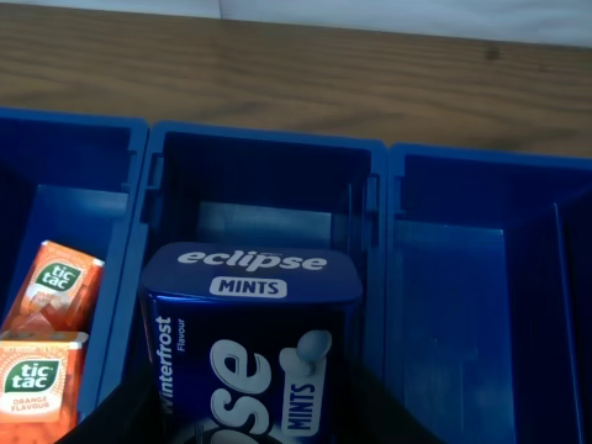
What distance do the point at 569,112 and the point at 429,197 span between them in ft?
0.476

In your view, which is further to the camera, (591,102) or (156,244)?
(591,102)

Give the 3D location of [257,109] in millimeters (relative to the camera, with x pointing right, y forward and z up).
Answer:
(-26, 266, 74)

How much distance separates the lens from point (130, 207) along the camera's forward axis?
0.514 ft

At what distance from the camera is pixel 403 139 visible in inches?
10.55

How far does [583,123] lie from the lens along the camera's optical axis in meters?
0.281

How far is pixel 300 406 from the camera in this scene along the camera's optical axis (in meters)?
0.068

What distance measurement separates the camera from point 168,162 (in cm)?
17.5

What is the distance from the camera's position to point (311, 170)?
19.3cm

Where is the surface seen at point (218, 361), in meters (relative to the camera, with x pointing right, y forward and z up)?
(-0.012, 0.064, -0.022)

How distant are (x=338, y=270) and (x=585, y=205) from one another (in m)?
0.169

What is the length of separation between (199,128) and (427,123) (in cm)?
16.4

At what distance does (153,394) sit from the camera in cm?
6.5

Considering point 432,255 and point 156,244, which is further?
point 432,255

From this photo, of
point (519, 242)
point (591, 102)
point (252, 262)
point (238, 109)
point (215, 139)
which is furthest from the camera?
point (591, 102)

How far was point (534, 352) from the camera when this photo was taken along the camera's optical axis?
0.208 meters
